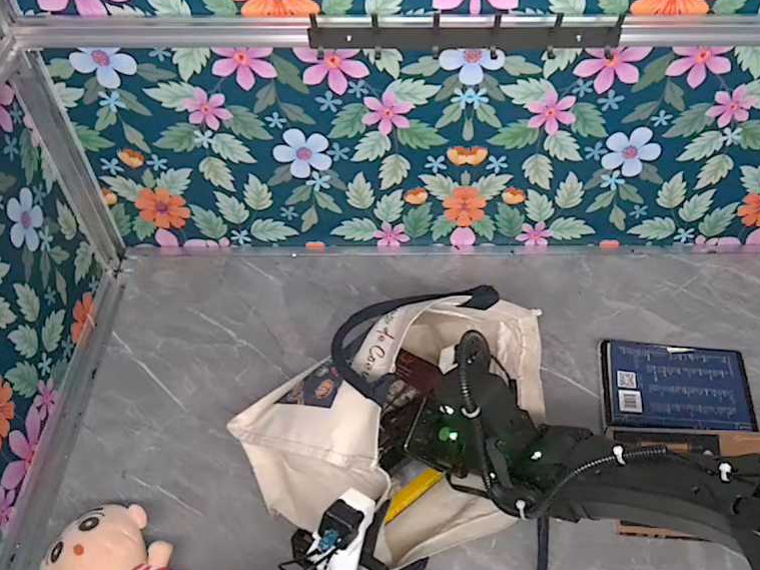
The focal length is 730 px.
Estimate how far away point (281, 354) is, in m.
1.09
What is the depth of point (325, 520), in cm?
65.3
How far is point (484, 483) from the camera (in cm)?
70.6
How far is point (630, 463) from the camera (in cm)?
60.9
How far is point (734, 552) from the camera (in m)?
0.49
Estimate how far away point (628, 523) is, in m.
0.61
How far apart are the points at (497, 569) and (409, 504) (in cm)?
13.2
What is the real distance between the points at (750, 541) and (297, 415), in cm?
51.5
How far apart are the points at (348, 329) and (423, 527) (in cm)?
25.9
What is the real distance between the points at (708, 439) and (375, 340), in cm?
47.9
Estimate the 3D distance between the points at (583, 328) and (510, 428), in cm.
46.8
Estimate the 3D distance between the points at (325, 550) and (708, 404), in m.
0.58
